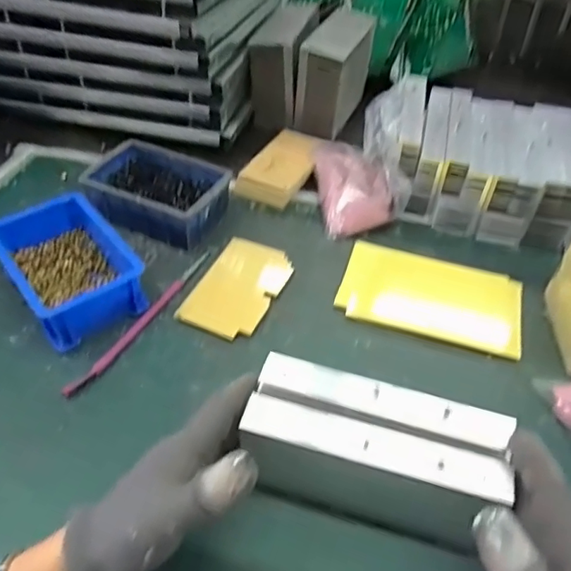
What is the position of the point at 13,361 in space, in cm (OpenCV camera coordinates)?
(-23.9, 6.7, 46.2)

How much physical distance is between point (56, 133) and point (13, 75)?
0.302 feet

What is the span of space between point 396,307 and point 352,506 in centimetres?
20.1

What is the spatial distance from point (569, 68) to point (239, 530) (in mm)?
1004

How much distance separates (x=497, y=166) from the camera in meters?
0.558

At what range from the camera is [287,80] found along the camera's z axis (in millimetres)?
713

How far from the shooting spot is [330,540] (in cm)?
36.7

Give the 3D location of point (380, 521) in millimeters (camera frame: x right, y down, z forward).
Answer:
(67, 166, 372)

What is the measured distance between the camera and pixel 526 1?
2.980 feet

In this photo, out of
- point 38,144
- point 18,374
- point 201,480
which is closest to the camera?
point 201,480

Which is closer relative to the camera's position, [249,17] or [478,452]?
[478,452]

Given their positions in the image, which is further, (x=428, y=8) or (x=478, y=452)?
(x=428, y=8)

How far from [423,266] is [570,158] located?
0.204 metres

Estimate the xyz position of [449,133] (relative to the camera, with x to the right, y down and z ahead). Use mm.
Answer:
(189, -175, 606)

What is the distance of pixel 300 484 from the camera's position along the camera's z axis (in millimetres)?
378

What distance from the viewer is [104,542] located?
27.6 cm

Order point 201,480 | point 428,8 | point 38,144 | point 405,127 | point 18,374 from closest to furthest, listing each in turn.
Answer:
point 201,480 < point 18,374 < point 405,127 < point 38,144 < point 428,8

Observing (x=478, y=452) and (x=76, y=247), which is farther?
(x=76, y=247)

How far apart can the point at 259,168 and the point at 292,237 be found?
0.362 ft

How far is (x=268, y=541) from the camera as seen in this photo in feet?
1.186

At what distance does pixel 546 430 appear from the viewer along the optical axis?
434 millimetres

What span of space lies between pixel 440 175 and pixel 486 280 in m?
0.126

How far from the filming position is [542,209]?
22.69 inches
